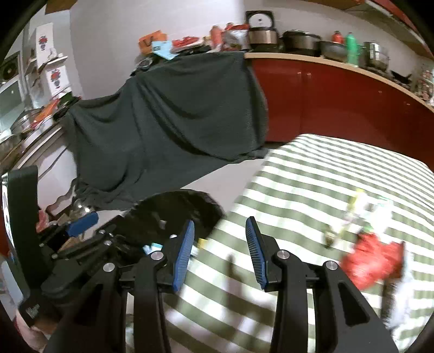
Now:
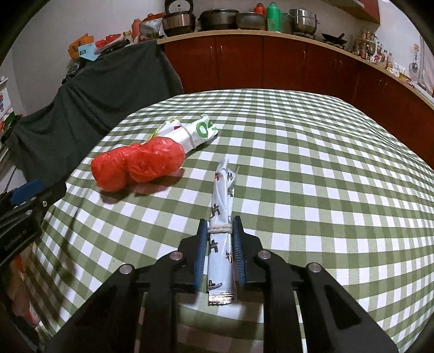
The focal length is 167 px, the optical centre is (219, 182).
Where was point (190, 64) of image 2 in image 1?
[276, 86]
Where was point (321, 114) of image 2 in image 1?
[421, 187]
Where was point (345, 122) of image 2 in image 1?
[432, 196]
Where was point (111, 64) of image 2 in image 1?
[191, 68]
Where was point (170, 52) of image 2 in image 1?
[258, 69]
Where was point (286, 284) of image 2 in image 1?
on the gripper
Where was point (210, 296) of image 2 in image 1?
out of view
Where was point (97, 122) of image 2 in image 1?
[168, 125]
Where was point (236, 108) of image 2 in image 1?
[378, 176]
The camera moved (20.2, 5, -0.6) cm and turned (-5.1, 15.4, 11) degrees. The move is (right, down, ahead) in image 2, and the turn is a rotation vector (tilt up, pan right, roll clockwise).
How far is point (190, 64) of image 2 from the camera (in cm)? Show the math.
Same point in image 1: (276, 86)
Lens distortion: too large to triangulate
Estimated depth ~ 94.8 cm
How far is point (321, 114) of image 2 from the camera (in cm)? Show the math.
Same point in image 1: (421, 187)
Lens distortion: too large to triangulate
Estimated depth ~ 28.3 cm
